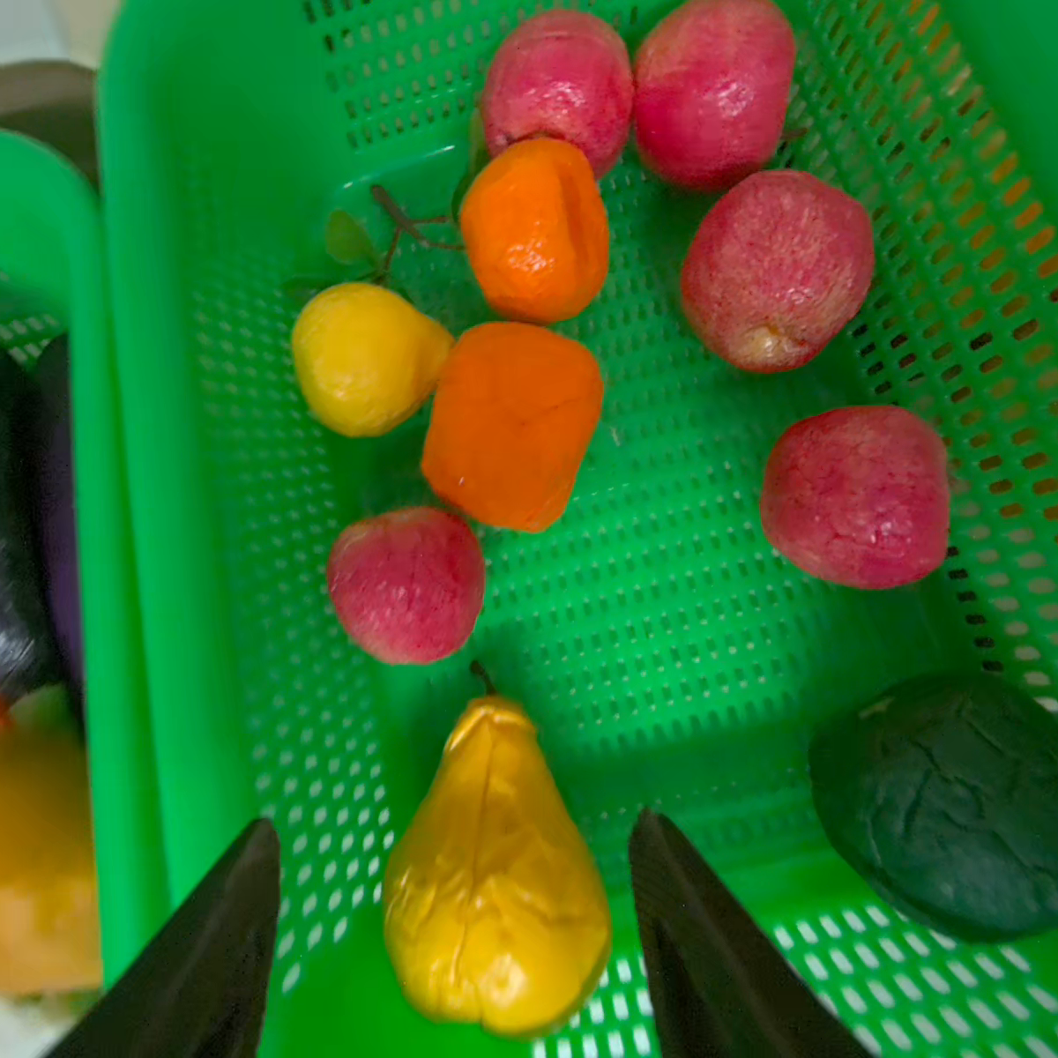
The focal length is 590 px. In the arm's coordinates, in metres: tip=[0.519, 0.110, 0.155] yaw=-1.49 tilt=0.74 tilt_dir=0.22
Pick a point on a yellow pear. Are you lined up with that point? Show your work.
Yellow pear: pixel (491, 870)
Going straight down, the gripper lands at: (489, 772)
Error right in the picture ≈ 0.001 m
Error up in the picture ≈ -0.021 m
Picture right, in the arm's axes = (cos(yaw), sin(yaw)) = (cos(-1.49), sin(-1.49)) = (0.081, -0.997)
Picture up, in the arm's axes = (-sin(yaw), cos(yaw)) = (0.997, 0.081)
Move = error right × picture right + error up × picture up = 0.001 × (0.081, -0.997) + (-0.021) × (0.997, 0.081) = (-0.021, -0.003) m
Goal = tip + move = (0.519, 0.110) + (-0.021, -0.003) = (0.498, 0.107) m
Distance to move = √((-0.021)² + (-0.003)²) = 0.021 m
Lined up (within 0.02 m)? 0.021 ≥ 0.02, so no
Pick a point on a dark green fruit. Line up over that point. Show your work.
Dark green fruit: pixel (972, 804)
Going straight down, the gripper lands at: (489, 772)
Error right in the picture ≈ 0.122 m
Error up in the picture ≈ -0.004 m
Picture right, in the arm's axes = (cos(yaw), sin(yaw)) = (cos(-1.49), sin(-1.49)) = (0.081, -0.997)
Picture up, in the arm's axes = (-sin(yaw), cos(yaw)) = (0.997, 0.081)
Move = error right × picture right + error up × picture up = 0.122 × (0.081, -0.997) + (-0.004) × (0.997, 0.081) = (0.006, -0.122) m
Goal = tip + move = (0.519, 0.110) + (0.006, -0.122) = (0.525, -0.012) m
Distance to move = √(0.006² + (-0.122)²) = 0.122 m
Lined up to begin with (within 0.02 m)? 0.122 ≥ 0.02, so no
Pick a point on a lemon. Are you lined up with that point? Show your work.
Lemon: pixel (363, 359)
Going straight down, the gripper lands at: (489, 772)
Error right in the picture ≈ -0.040 m
Error up in the picture ≈ 0.126 m
Picture right, in the arm's axes = (cos(yaw), sin(yaw)) = (cos(-1.49), sin(-1.49)) = (0.081, -0.997)
Picture up, in the arm's axes = (-sin(yaw), cos(yaw)) = (0.997, 0.081)
Move = error right × picture right + error up × picture up = -0.040 × (0.081, -0.997) + 0.126 × (0.997, 0.081) = (0.122, 0.050) m
Goal = tip + move = (0.519, 0.110) + (0.122, 0.050) = (0.641, 0.160) m
Distance to move = √(0.122² + 0.050²) = 0.132 m
Lined up (within 0.02 m)? 0.132 ≥ 0.02, so no
